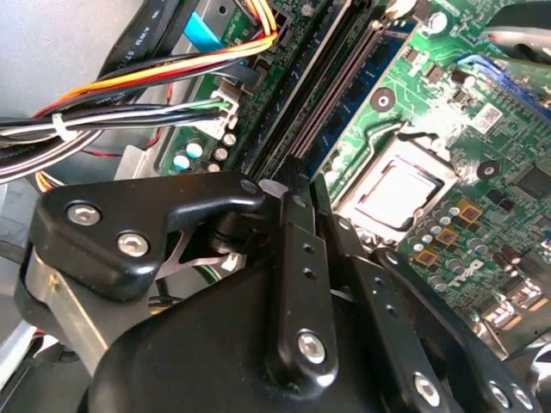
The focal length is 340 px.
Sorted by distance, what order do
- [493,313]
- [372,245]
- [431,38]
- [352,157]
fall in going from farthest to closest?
[493,313]
[372,245]
[352,157]
[431,38]

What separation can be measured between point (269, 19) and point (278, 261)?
0.087 m

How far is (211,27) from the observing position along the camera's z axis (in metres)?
0.156

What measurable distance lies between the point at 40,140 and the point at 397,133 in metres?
0.153

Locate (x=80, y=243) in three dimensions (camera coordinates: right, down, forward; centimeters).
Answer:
(-3.7, 0.8, 6.5)

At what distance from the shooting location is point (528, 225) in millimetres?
205

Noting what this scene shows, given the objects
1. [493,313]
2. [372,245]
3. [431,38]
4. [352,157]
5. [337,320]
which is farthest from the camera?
[493,313]

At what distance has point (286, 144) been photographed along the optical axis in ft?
0.559

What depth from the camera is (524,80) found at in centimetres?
13.7

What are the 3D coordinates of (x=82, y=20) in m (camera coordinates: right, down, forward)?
(-0.091, -0.087, 0.160)

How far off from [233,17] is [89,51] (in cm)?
7.6

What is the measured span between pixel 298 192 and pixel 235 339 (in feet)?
0.244

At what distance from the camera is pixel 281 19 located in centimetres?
14.2

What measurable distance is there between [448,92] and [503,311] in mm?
165

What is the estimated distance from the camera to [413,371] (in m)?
0.068

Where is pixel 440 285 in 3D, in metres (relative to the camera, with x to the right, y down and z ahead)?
(0.110, 0.054, 0.225)

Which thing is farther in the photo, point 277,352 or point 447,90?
point 447,90

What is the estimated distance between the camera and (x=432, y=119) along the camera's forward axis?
17.0 cm

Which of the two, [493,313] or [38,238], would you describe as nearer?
[38,238]

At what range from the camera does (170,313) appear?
0.214ft

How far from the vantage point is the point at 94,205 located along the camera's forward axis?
0.246ft

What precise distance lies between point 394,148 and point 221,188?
105mm
